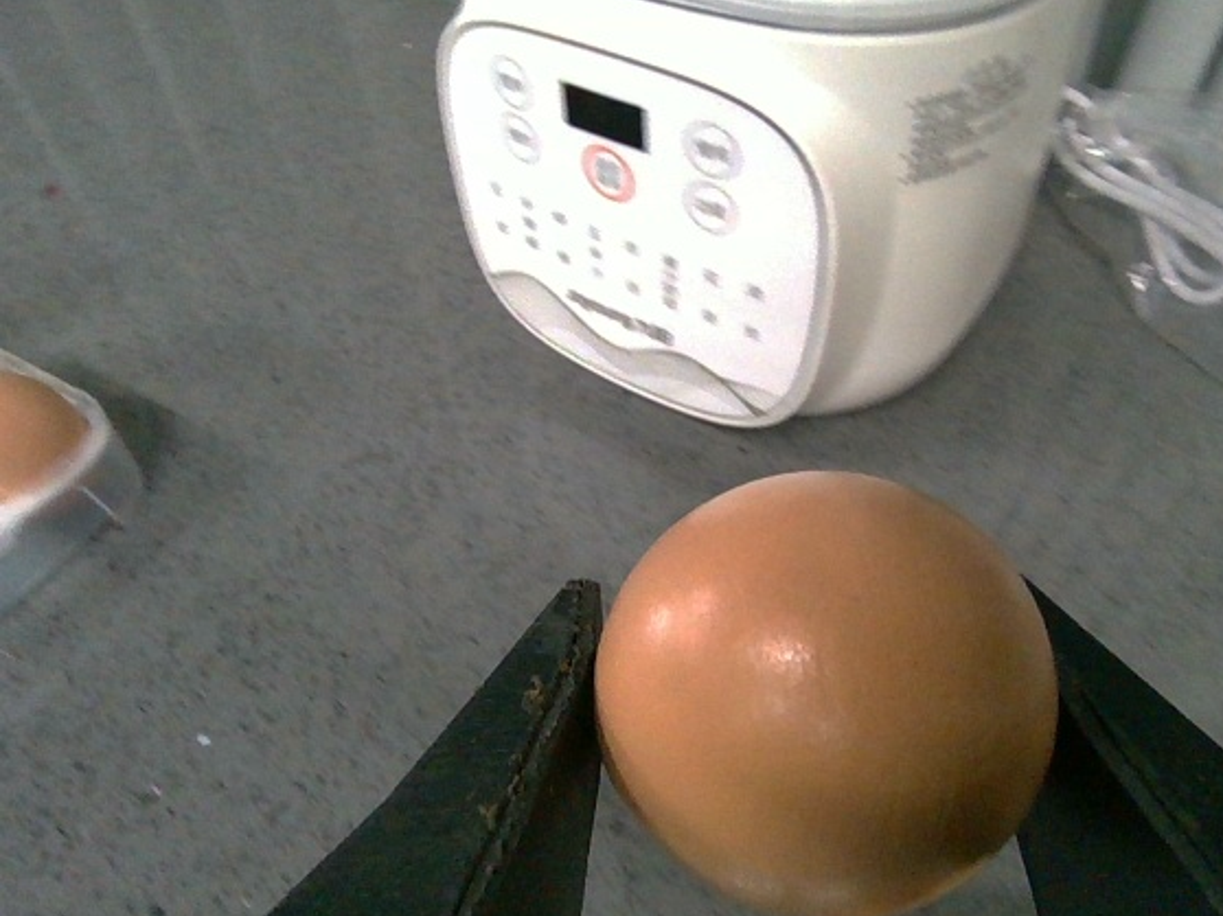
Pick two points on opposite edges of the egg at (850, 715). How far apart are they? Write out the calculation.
Physical span ≈ 3.9 cm
Opposite edges: (666, 531), (990, 855)
Apparent span = sqrt((990 - 666)^2 + (855 - 531)^2) = 458 px
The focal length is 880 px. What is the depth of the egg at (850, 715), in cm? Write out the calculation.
Distance = focal length * physical span / apparent span = 880 * 3.9 / 458 = 7.5 cm
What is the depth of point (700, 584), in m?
0.076
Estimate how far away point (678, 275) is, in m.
0.280
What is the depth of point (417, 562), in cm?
30.6
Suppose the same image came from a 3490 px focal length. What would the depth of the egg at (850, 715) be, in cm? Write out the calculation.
Distance = focal length * physical span / apparent span = 3490 * 3.9 / 458 = 29.7 cm
